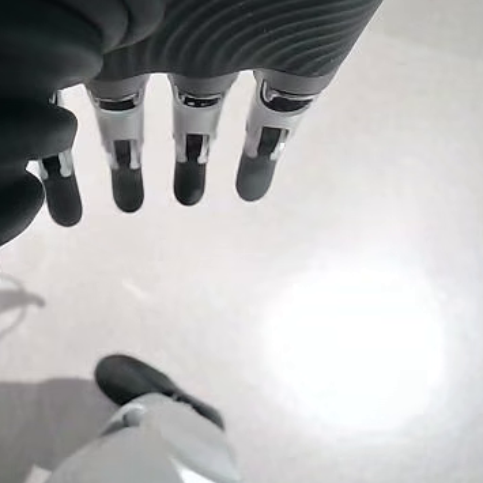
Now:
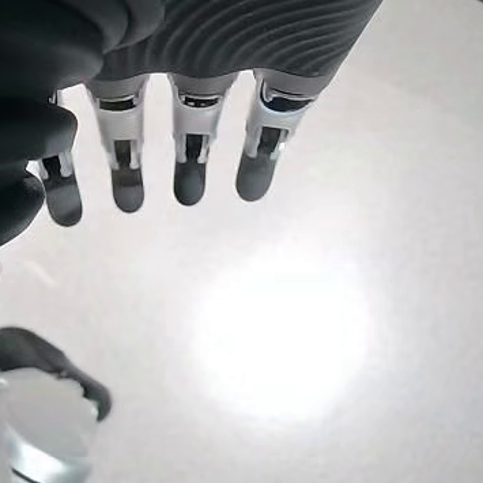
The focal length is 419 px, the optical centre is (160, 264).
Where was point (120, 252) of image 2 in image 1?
[215, 269]
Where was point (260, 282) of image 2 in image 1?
[367, 285]
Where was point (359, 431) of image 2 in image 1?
out of view
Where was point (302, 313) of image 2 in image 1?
[418, 314]
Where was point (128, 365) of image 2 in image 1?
[237, 384]
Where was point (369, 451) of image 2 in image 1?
out of view
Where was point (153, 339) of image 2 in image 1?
[259, 355]
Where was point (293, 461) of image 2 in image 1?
[430, 477]
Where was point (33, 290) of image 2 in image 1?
[133, 316]
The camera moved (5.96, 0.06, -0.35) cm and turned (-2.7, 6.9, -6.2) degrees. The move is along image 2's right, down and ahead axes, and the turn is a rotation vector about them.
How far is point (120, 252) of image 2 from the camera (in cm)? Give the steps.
Match in image 1: (215, 269)
Lens distortion: small
With the camera's turn undone = (215, 269) rotated by (2.7, -6.9, 6.2) degrees = (165, 252)
Shift in x = 165 - 120 = 45 px
Pixels from centre = 165 - 160 = 5 px
Depth = (focal length * move right - pixels from centre * move ahead) / shift = (419 * 5.96 - 5 * (-0.35)) / 45 = (2497.24 - (-1.75)) / 45 = 2498.99 / 45 = 55.5 cm
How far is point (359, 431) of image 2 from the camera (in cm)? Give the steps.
Match in image 1: out of view, so can't triangulate
Depth by eye ≈ 59.8 cm
